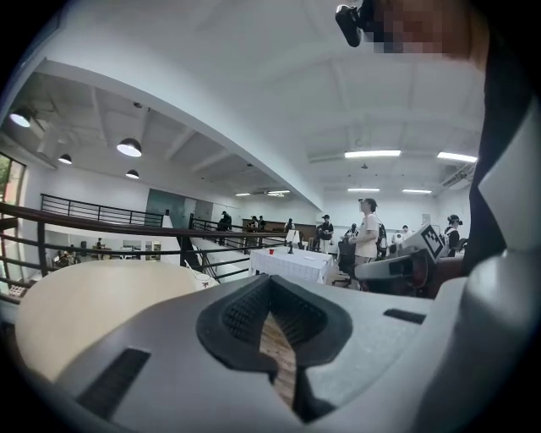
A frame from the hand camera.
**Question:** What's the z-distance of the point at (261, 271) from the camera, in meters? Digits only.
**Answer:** 1.567

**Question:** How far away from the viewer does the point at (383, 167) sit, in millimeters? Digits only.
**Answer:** 3468

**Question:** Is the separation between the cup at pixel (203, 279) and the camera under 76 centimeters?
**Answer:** yes

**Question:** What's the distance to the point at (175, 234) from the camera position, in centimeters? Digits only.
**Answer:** 105.8

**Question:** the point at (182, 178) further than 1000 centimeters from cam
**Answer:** no

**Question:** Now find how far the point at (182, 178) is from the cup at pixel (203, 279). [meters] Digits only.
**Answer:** 7.012

